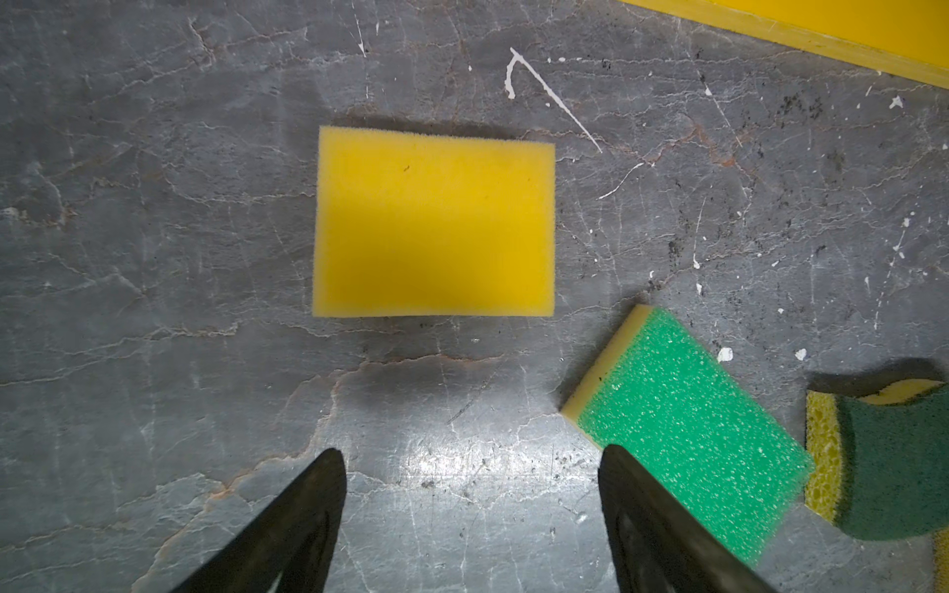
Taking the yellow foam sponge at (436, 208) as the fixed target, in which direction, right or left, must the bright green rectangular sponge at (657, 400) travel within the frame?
left
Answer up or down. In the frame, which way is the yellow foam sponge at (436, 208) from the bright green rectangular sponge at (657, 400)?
up
